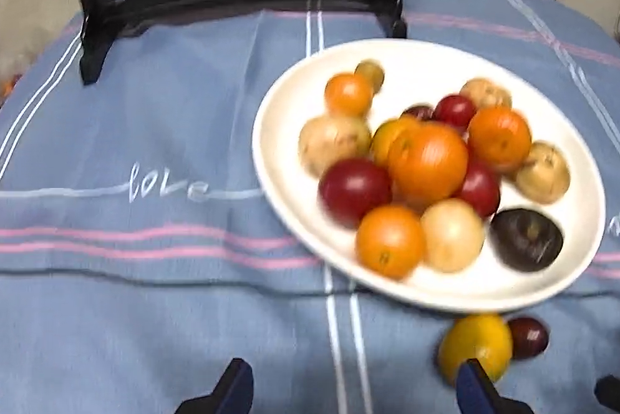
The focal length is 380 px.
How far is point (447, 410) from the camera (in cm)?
19.3
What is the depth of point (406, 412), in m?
0.191
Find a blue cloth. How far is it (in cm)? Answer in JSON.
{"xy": [126, 255], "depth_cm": 20.9}
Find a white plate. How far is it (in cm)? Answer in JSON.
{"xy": [420, 72], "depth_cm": 30.6}
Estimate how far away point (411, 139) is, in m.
0.198
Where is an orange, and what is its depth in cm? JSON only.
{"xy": [389, 236], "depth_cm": 18.6}
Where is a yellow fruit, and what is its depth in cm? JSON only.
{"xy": [483, 337], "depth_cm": 18.1}
